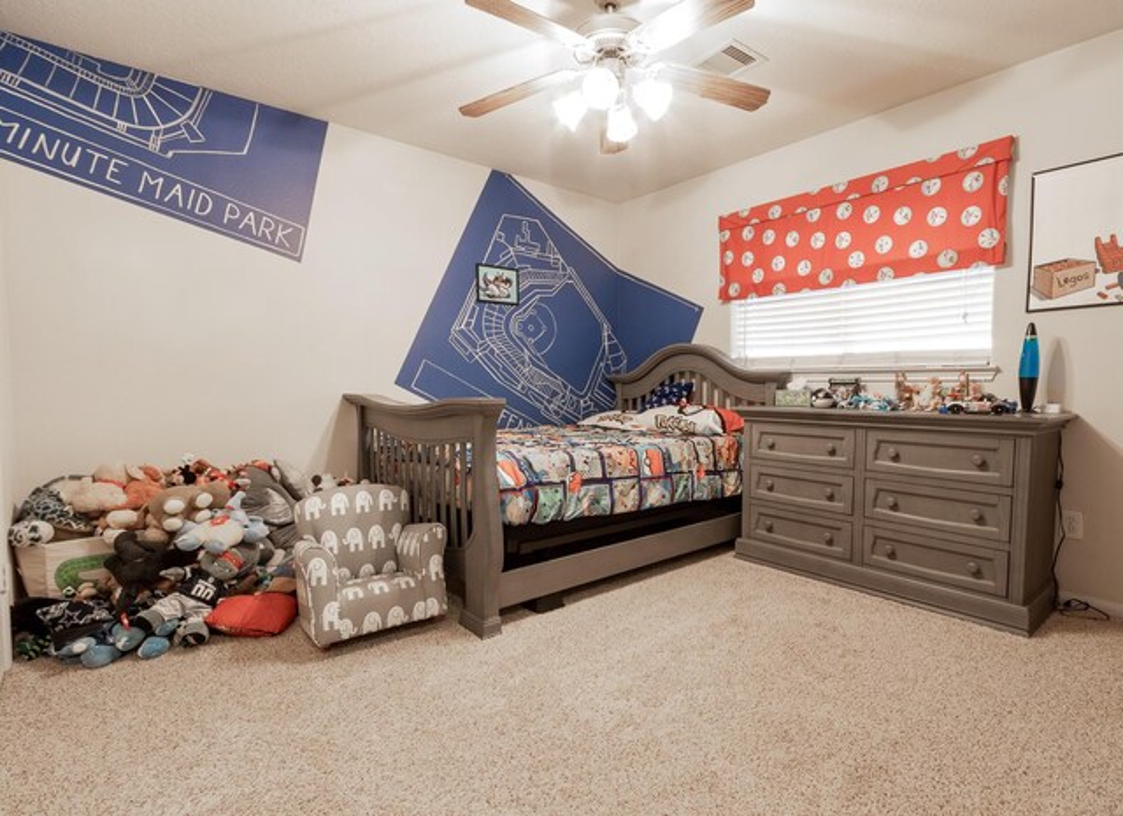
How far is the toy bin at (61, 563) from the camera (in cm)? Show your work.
Endpoints: (17, 567), (110, 552)
True span ≈ 36.2 cm
Span in the image = √((110 − 17)² + (567 − 552)²) = 94 px
Focal length ≈ 570 px
Distance from the camera = focal length × true span / span in the image = 570 × 36.2 / 94 = 219.5 cm
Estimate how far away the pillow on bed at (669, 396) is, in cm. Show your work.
Endpoints: (647, 396), (693, 392)
True span ≈ 32.5 cm
Span in the image = √((693 − 647)² + (396 − 392)²) = 46 px
Distance from the camera = focal length × true span / span in the image = 570 × 32.5 / 46 = 402.7 cm
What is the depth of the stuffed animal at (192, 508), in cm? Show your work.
Endpoints: (142, 537), (227, 483)
True span ≈ 40.8 cm
Span in the image = √((227 − 142)² + (537 − 483)²) = 101 px
Distance from the camera = focal length × true span / span in the image = 570 × 40.8 / 101 = 230.3 cm
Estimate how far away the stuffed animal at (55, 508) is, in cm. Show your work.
Endpoints: (9, 540), (92, 522)
True span ≈ 33.4 cm
Span in the image = √((92 − 9)² + (540 − 522)²) = 85 px
Distance from the camera = focal length × true span / span in the image = 570 × 33.4 / 85 = 224.0 cm
